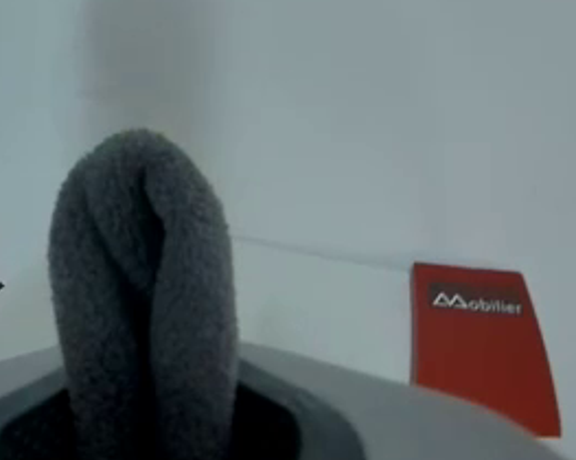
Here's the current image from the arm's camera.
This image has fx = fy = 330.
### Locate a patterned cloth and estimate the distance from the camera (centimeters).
The camera can't see the patterned cloth from here.

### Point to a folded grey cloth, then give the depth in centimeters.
(143, 274), 6.3 centimetres

